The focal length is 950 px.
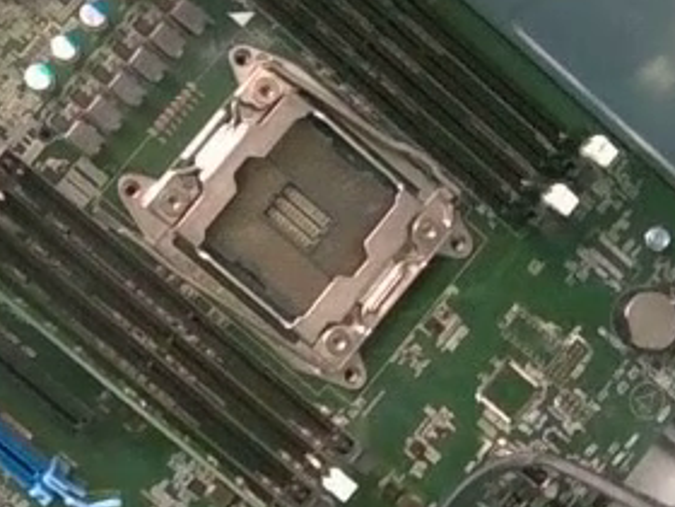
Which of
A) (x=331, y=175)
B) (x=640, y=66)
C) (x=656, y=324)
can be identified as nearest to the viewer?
(x=640, y=66)

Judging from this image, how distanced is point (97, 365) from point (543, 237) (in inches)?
6.12

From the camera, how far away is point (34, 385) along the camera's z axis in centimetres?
28.8

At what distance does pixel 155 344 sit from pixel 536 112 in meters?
0.148

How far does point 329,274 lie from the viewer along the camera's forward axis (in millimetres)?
316

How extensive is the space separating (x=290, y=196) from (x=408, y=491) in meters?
0.106

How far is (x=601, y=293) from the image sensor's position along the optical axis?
1.121 feet

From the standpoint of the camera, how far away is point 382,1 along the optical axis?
320 mm

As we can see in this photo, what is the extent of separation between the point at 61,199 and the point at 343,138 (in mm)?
93

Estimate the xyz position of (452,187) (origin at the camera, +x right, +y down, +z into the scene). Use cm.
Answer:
(3.6, -2.2, 32.0)

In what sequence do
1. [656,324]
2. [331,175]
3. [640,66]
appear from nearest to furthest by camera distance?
[640,66] → [331,175] → [656,324]

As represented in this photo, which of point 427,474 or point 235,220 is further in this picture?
point 427,474

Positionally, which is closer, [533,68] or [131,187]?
[131,187]

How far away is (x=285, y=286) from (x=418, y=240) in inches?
1.81

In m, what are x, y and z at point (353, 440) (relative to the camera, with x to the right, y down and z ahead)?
(0.004, 0.059, 0.309)

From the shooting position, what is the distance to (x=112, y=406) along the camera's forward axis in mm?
302

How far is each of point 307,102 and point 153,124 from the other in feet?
0.168

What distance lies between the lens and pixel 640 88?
30.7cm

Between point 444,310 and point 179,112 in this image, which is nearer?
point 179,112

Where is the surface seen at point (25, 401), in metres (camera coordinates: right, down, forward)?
(-0.100, 0.048, 0.296)

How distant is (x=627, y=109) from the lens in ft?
1.061

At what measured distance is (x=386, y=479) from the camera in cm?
32.5

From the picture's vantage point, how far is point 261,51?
0.310 meters
